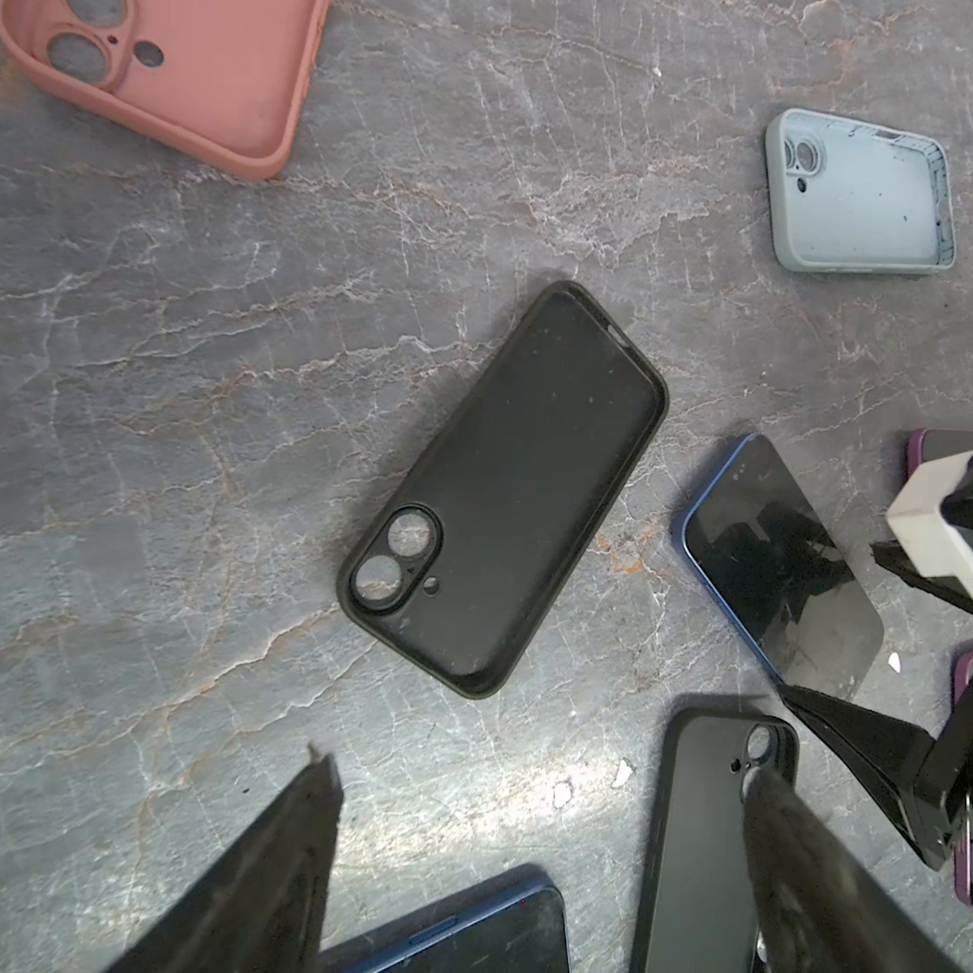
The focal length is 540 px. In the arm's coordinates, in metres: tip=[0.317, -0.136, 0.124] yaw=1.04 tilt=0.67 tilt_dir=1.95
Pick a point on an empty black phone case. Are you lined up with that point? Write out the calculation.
Empty black phone case: pixel (504, 489)
Going straight down, the gripper lands at: (402, 651)
Gap right in the picture ≈ 0.041 m
Gap up in the picture ≈ 0.054 m
Picture right, in the arm's axes = (cos(yaw), sin(yaw)) = (cos(1.04), sin(1.04)) = (0.506, 0.862)
Picture up, in the arm's axes = (-sin(yaw), cos(yaw)) = (-0.862, 0.506)
Move = gap right × picture right + gap up × picture up = 0.041 × (0.506, 0.862) + 0.054 × (-0.862, 0.506) = (-0.026, 0.063) m
New position = tip + move = (0.317, -0.136) + (-0.026, 0.063) = (0.291, -0.073) m
Distance to move = √((-0.026)² + 0.063²) = 0.068 m
Lined up (within 0.02 m)? 0.068 ≥ 0.02, so no
